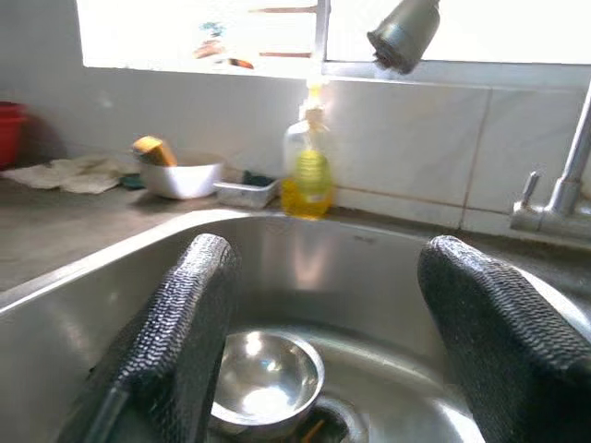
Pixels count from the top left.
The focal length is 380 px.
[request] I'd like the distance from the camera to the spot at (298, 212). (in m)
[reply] 0.536 m.
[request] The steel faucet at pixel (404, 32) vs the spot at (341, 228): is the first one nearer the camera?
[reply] Yes.
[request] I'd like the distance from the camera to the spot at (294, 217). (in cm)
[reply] 53.3 cm.
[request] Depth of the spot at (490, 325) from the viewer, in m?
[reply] 0.069 m.
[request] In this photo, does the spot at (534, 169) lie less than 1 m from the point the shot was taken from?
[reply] Yes.
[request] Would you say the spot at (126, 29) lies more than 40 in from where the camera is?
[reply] No.
